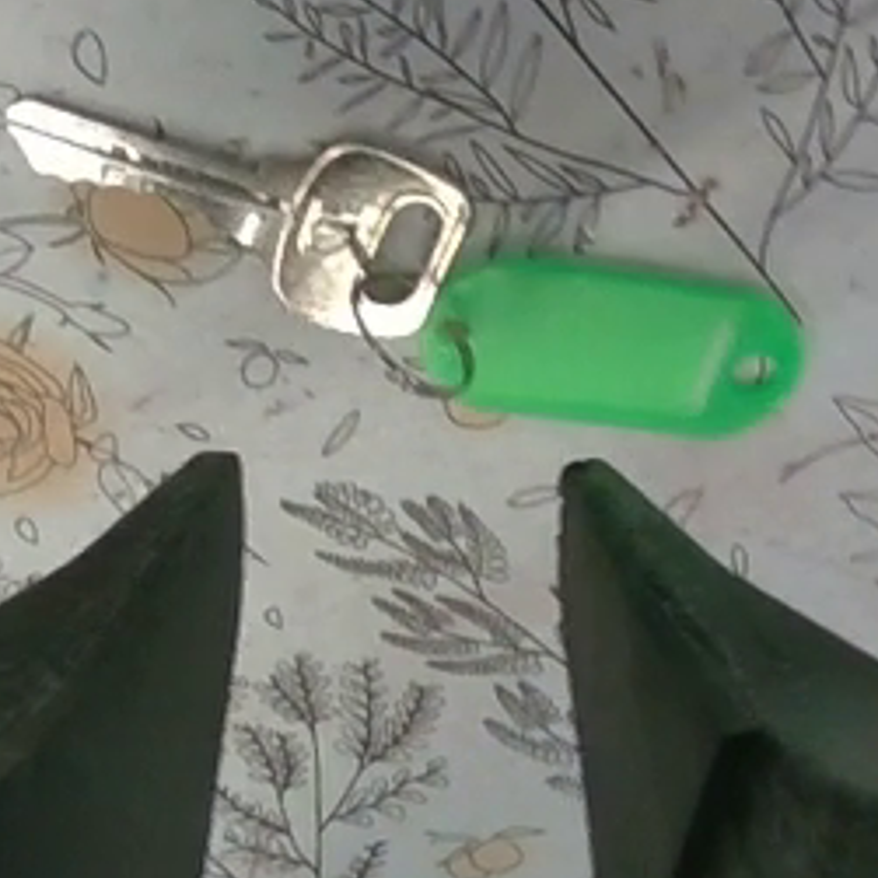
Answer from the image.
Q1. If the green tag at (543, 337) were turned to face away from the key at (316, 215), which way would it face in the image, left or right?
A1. Right

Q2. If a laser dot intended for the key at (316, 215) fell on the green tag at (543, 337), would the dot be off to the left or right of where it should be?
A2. Right

